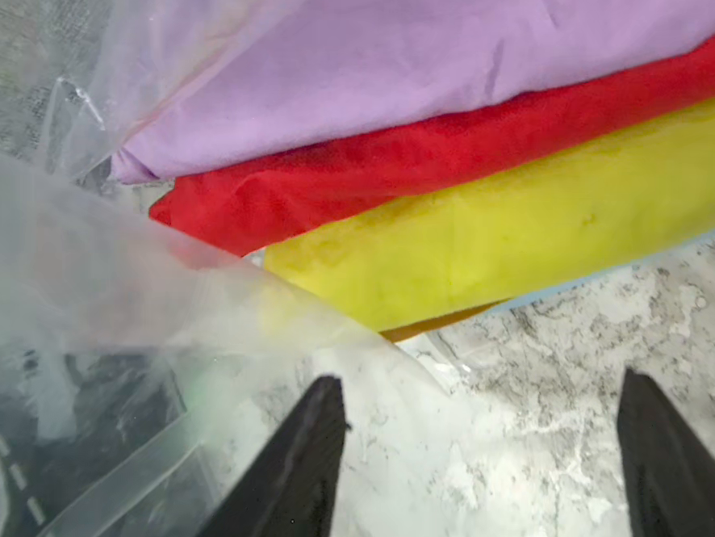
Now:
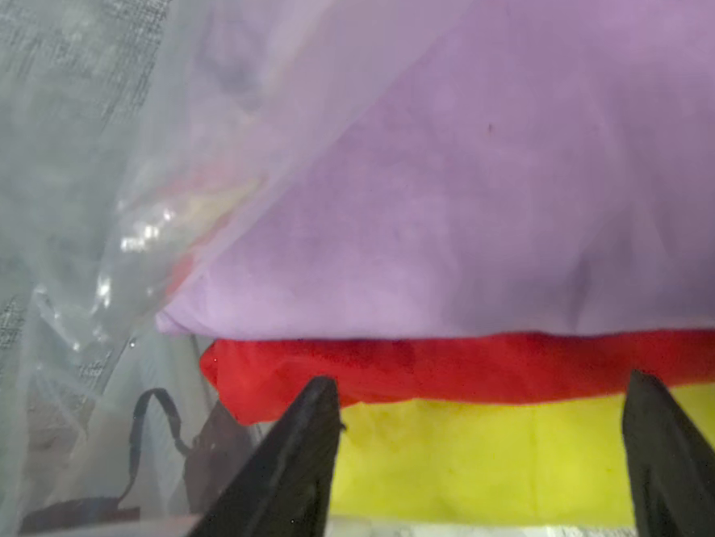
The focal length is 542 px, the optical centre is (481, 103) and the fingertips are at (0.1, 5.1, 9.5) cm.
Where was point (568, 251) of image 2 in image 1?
[489, 41]
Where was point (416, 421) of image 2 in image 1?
[354, 239]
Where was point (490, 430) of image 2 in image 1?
[415, 229]
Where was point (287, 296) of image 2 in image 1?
[260, 110]
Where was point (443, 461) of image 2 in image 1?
[378, 264]
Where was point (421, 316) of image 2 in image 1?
[379, 104]
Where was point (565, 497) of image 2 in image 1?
[472, 272]
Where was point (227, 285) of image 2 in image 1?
[200, 112]
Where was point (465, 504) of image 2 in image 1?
[395, 300]
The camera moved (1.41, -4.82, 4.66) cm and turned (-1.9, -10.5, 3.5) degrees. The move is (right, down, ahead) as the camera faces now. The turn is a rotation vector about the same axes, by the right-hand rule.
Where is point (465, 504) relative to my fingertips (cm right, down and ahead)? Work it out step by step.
Same point in image 1: (395, 300)
Lens distortion: small
With the camera's turn undone = (395, 300) rotated by (1.9, 10.5, -3.5) degrees = (507, 280)
Shift in y = 280 - 504 = -224 px
Pixels from centre = 280 - 103 = 177 px
Depth = (focal length * move down - pixels from centre * move ahead) / shift = (542 * (-4.82) - 177 * 4.66) / (-224) = (-2612.44 - 824.82) / (-224) = -3437.26 / (-224) = 15.3 cm
Right of the camera ~ -0.5 cm
Down from the camera ~ 10.5 cm
From the fingertips = (right, down, depth) - fingertips = (-0.5, 10.5, 15.3) - (0.1, 5.1, 9.5) = (-0.6, 5.4, 5.8) cm
Between the fingers? no
